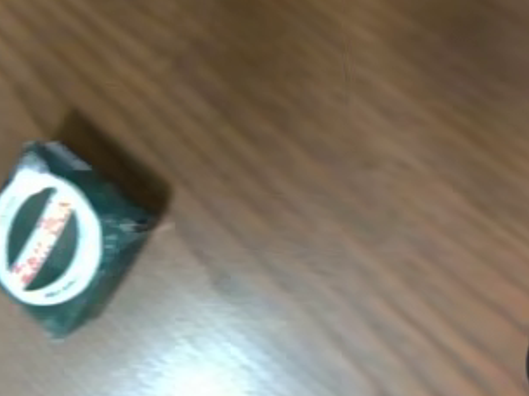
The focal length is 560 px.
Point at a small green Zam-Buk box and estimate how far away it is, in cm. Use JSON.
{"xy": [63, 231], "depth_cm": 23.5}
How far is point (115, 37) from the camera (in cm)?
25.5
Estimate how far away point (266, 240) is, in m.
0.234
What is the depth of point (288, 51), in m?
0.231
